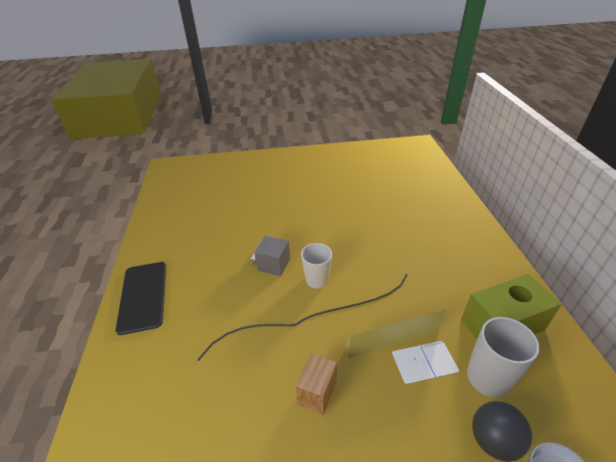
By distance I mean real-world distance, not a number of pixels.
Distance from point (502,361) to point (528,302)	145 millimeters
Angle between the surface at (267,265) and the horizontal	90°
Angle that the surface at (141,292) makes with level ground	0°
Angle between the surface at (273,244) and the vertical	90°
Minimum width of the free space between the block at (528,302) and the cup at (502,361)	7 millimeters
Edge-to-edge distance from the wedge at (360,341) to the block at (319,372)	44 millimeters
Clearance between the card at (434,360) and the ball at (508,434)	69 millimeters
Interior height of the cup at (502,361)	97 millimeters
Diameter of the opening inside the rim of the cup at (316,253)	50 millimeters
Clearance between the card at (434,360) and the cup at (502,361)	12 millimeters
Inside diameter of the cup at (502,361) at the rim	63 millimeters
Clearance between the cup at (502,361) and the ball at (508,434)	24 millimeters
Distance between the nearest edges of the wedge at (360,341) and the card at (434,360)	10 millimeters
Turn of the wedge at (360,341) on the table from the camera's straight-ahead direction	75°
